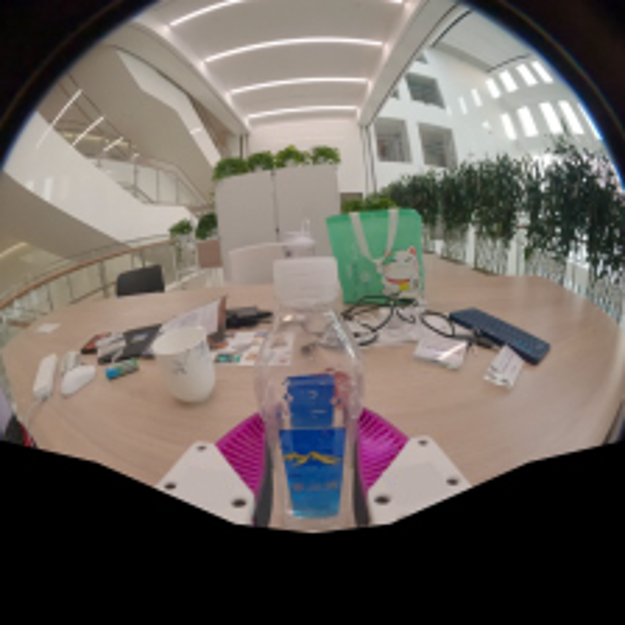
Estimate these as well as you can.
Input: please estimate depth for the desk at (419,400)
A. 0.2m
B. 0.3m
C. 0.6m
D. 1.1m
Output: B
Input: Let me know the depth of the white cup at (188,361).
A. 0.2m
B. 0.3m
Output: B
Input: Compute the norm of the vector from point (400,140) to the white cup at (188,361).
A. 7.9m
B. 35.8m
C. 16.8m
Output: A
